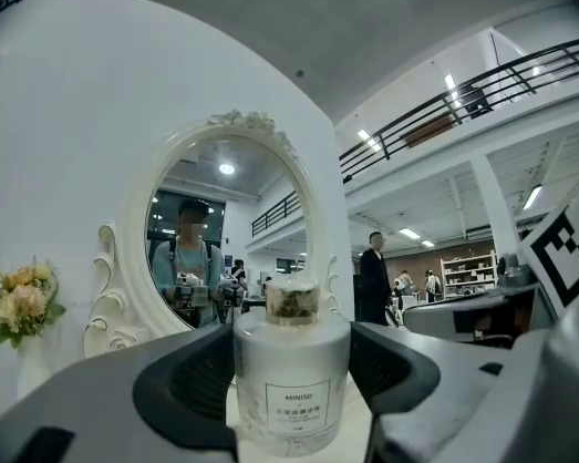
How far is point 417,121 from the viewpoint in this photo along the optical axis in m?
2.113

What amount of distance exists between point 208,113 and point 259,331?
1.822 ft

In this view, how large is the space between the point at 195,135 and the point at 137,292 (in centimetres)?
37.8

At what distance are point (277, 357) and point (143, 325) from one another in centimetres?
32.5

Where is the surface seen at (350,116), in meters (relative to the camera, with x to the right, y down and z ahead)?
(1.552, -2.990, 3.780)

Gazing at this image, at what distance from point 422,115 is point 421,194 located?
139.5cm

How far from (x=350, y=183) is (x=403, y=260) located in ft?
13.224

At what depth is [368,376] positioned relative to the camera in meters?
0.057

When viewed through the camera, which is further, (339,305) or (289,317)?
(339,305)

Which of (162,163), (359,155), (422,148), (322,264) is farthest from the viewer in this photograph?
(359,155)

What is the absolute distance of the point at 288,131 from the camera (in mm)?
596

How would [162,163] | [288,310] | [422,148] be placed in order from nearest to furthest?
[288,310], [162,163], [422,148]

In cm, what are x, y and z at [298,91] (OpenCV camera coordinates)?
(4.7, -78.0, 79.0)

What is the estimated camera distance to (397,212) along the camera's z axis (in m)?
3.303

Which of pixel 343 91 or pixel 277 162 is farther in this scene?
pixel 343 91

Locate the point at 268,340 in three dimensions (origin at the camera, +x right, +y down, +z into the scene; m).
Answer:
(-0.009, 0.046, 0.061)

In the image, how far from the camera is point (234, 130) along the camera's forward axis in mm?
443

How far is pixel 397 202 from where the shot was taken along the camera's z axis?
109.98 inches

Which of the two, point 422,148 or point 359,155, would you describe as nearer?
point 422,148

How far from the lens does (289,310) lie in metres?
0.070

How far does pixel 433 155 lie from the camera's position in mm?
1783

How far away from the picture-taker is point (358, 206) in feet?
9.383

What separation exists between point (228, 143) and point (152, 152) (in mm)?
216
